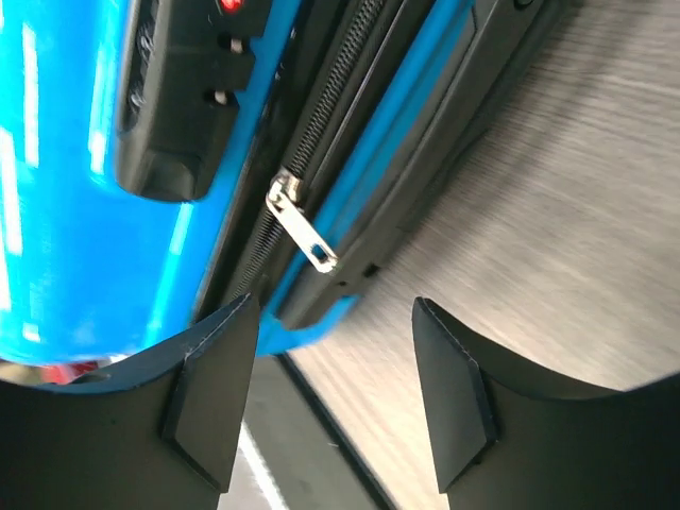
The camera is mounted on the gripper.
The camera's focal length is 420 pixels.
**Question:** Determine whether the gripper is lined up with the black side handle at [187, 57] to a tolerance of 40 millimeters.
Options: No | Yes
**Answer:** No

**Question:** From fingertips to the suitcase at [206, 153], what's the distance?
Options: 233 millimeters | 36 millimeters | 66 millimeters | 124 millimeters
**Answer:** 66 millimeters

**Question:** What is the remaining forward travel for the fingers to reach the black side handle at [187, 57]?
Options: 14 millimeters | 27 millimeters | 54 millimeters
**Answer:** 27 millimeters

